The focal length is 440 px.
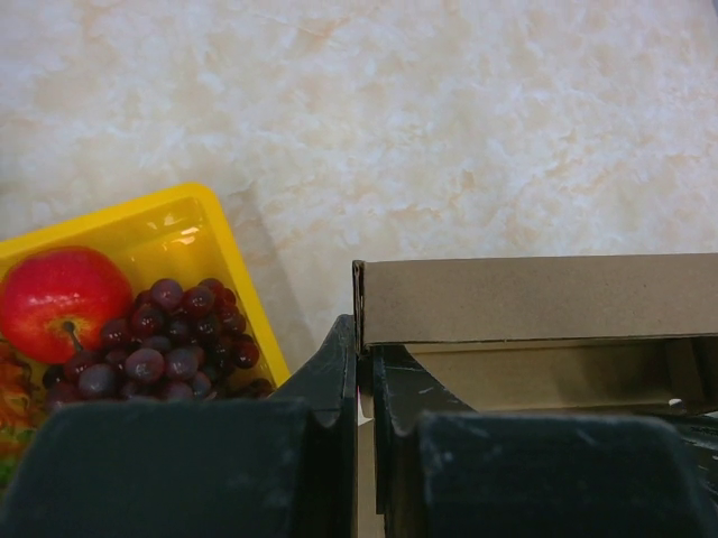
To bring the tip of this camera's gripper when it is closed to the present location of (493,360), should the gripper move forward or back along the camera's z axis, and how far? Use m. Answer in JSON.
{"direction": "forward", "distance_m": 0.027}

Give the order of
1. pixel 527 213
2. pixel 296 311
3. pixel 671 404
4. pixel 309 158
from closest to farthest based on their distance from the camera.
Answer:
pixel 671 404
pixel 296 311
pixel 309 158
pixel 527 213

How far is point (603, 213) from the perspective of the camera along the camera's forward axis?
0.473 meters

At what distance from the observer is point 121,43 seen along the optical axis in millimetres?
382

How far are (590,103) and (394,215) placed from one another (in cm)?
27.9

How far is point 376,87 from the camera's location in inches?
17.05

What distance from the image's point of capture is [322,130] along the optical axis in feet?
1.352

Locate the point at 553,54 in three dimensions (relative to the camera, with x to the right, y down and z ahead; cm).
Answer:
(21.5, -24.5, 49.4)

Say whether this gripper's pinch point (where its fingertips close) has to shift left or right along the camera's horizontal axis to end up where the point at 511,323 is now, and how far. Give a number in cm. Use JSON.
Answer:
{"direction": "right", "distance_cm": 3.4}

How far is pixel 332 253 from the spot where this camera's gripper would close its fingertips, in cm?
25.0

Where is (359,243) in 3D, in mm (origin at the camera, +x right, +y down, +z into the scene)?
(-5, -24, 403)

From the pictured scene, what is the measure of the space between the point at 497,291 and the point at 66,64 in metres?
0.426

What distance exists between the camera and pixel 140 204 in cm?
30.4

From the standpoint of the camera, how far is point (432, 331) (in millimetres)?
103

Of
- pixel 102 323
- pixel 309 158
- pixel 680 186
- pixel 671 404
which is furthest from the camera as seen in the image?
pixel 680 186

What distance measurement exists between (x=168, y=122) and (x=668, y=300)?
392mm

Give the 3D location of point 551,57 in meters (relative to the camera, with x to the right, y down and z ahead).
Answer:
(0.212, -0.241, 0.492)

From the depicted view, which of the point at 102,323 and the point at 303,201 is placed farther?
the point at 303,201

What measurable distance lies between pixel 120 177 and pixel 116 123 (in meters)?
0.048

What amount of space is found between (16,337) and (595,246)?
0.502m

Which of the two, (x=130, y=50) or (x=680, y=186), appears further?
(x=680, y=186)

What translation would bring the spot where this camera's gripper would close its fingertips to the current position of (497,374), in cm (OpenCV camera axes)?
(5.2, 2.3, 2.6)

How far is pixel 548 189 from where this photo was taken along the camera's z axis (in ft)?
1.511

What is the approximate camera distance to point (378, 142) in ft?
1.391

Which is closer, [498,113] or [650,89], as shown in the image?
[498,113]

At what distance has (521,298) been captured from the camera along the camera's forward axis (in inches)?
4.22

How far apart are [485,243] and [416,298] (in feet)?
1.124
